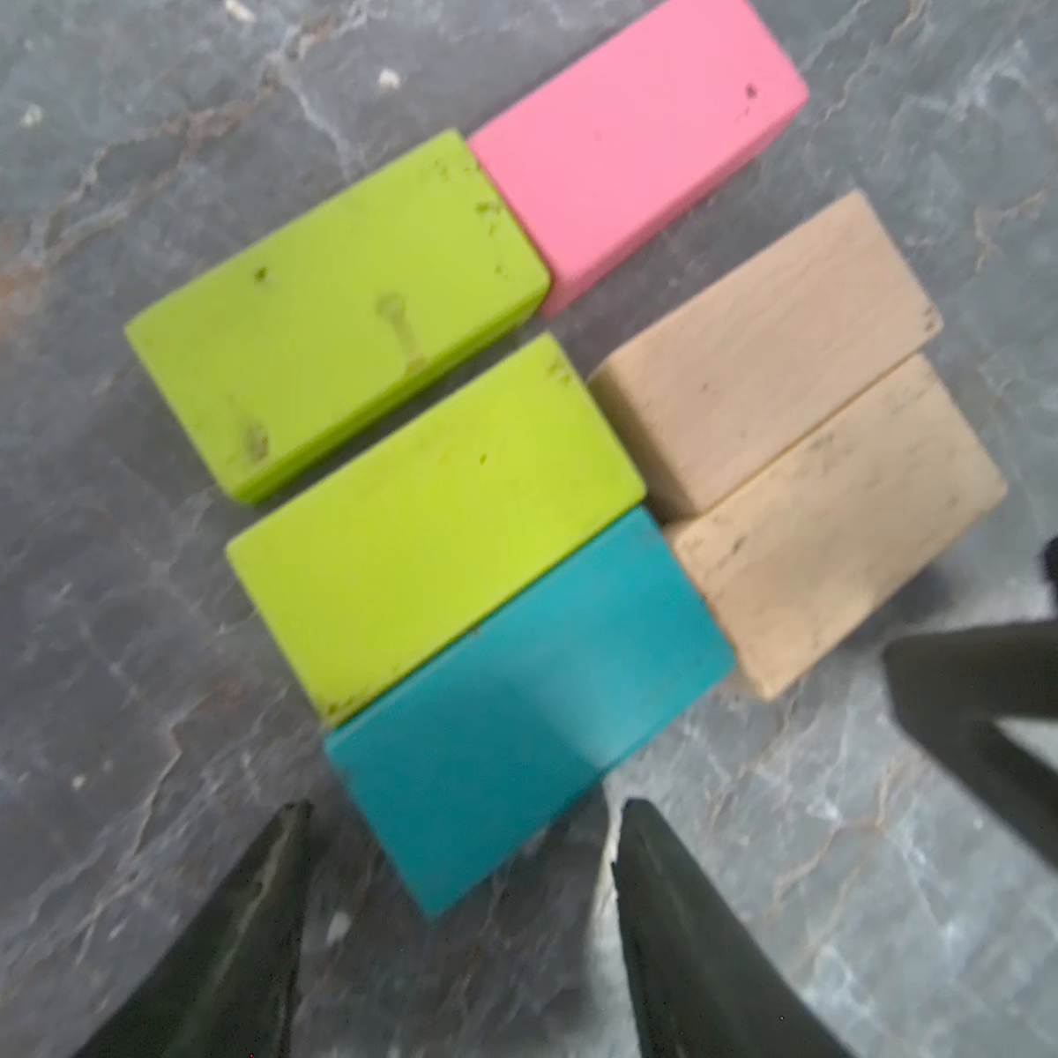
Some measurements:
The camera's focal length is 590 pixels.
Input: Jaw opening for the green block at (354, 306)?
Output: ~3.1 cm
Input: Find the true width of the teal block at (501, 729).
Output: ~2.8 cm
Input: length the green block at (354, 306) please
Output: ~6.0 cm
Input: how long is the teal block at (501, 729) actually, not in the image
Output: ~6.0 cm
Input: From where this photo was taken, how far away is the green block at (354, 306)?
Output: ~9.2 cm
